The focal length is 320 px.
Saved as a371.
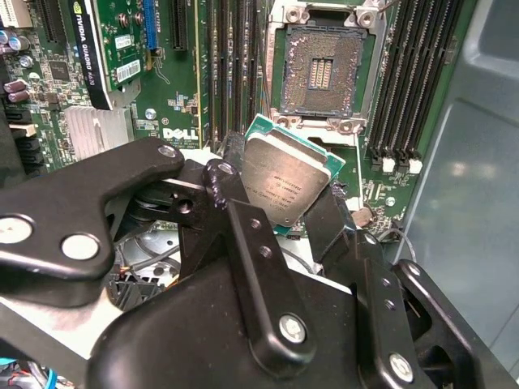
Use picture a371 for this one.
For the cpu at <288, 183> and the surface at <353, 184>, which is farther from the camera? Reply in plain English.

Probably the surface at <353, 184>.

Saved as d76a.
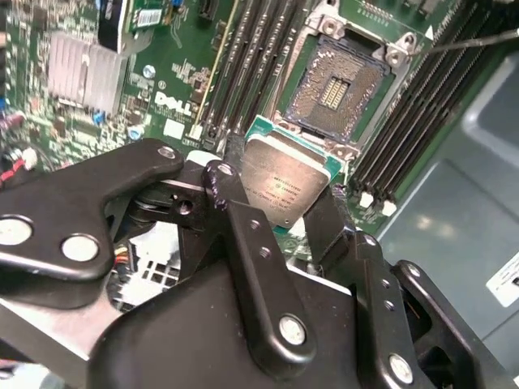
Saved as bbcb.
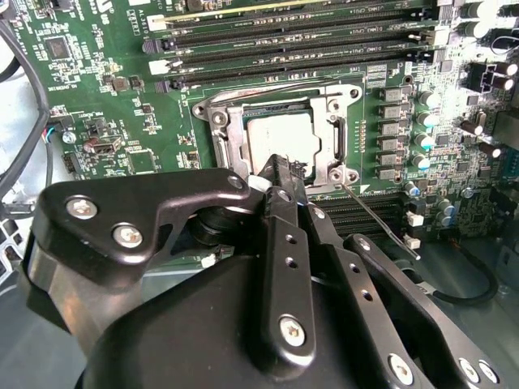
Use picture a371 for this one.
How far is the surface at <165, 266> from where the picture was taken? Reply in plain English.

Somewhere near 29.4 centimetres.

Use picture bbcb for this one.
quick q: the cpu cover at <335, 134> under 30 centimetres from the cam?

Yes.

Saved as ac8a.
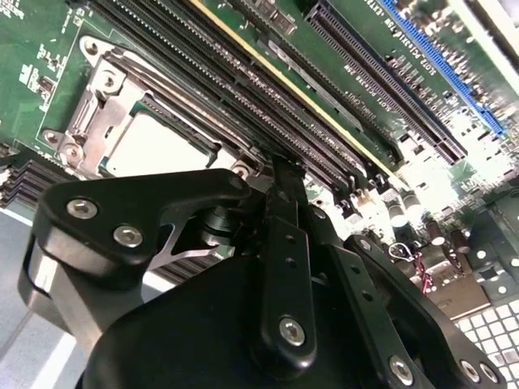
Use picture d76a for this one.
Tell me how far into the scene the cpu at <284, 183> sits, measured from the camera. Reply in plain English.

The cpu at <284, 183> sits about 14.7 centimetres away.

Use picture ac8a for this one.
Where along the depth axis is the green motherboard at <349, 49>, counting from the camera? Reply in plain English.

I'd estimate 11.2 centimetres.

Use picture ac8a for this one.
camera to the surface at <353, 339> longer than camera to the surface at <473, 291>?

No.

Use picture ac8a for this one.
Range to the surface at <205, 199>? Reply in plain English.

About 9.9 centimetres from the camera.

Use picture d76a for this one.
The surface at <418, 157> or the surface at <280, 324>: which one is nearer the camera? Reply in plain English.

The surface at <280, 324> is the nearer one.

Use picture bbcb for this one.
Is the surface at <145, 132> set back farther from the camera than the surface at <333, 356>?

Yes.

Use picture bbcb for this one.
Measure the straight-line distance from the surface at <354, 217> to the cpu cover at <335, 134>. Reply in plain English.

Just about 6.8 centimetres.

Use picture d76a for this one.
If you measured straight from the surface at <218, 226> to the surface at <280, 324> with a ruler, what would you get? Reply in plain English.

roughly 3.6 centimetres

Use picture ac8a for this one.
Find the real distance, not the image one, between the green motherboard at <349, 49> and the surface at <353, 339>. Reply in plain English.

Around 9.4 centimetres, point to point.

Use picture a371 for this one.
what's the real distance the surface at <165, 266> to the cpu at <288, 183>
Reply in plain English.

Best guess: 19.2 centimetres.

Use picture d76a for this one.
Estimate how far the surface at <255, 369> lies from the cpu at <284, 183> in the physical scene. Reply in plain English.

My estimate is 9.7 centimetres.

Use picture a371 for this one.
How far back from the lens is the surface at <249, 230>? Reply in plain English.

8.1 centimetres.

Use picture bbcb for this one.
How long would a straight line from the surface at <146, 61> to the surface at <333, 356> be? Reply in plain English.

Straight line: 17.9 centimetres.

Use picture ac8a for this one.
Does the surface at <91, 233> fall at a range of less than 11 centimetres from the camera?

Yes.

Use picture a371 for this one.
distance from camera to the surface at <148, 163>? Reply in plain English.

I'd estimate 9.4 centimetres.

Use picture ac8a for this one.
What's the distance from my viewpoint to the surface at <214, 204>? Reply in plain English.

The camera is 10.5 centimetres from the surface at <214, 204>.

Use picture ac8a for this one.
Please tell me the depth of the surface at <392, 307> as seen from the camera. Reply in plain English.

9.9 centimetres.

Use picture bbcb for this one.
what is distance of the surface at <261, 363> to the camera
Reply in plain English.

It's 6.2 centimetres away.

